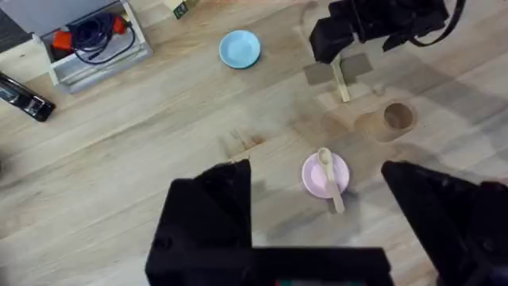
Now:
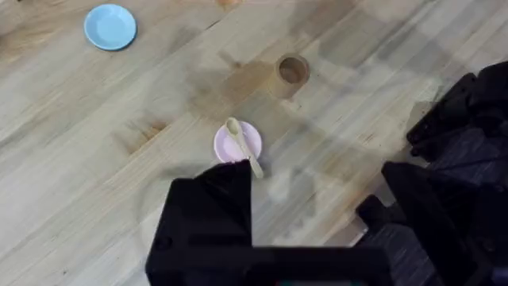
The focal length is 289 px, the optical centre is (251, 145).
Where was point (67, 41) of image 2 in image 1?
[203, 55]
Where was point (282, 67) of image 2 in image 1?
[387, 111]
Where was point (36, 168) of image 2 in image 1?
[154, 151]
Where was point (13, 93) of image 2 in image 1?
[155, 88]
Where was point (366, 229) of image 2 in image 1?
out of view
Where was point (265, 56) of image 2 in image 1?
[372, 97]
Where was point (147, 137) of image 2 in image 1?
[245, 147]
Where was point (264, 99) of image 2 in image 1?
[361, 138]
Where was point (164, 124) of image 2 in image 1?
[262, 139]
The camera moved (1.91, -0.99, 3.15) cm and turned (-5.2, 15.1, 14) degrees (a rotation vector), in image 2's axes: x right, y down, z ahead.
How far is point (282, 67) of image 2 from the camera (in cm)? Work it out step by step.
In image 1: (387, 111)
Lens distortion: small
With the camera's turn undone = (387, 111) rotated by (5.2, -15.1, -14) degrees = (290, 67)
Disparity in x = 290 - 282 = 8 px, too small to triangulate
Depth: about 47.7 cm
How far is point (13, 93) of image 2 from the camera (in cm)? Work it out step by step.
In image 1: (155, 88)
Lens distortion: small
With the camera's turn undone = (155, 88) rotated by (5.2, -15.1, -14) degrees = (40, 90)
Disparity in x = 40 - 13 = 27 px
Pixels from centre = 40 - 251 = -211 px
Depth = (focal length * move right - pixels from centre * move ahead) / disparity = (289 * 1.91 - (-211) * 3.15) / 27 = (551.99 - (-664.65)) / 27 = 1216.64 / 27 = 45.1 cm
